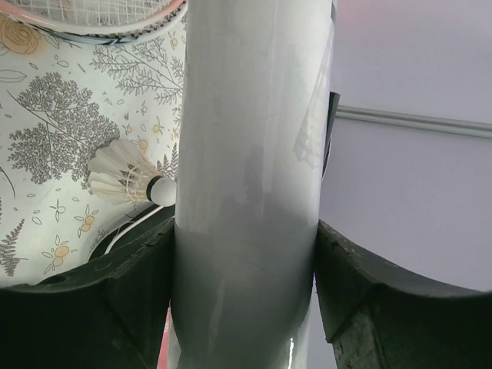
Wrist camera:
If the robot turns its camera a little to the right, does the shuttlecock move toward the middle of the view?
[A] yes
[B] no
[B]
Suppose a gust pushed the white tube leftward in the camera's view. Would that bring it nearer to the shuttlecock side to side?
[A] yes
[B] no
[A]
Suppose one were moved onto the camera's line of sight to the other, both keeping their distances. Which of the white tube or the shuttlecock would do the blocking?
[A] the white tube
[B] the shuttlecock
[A]
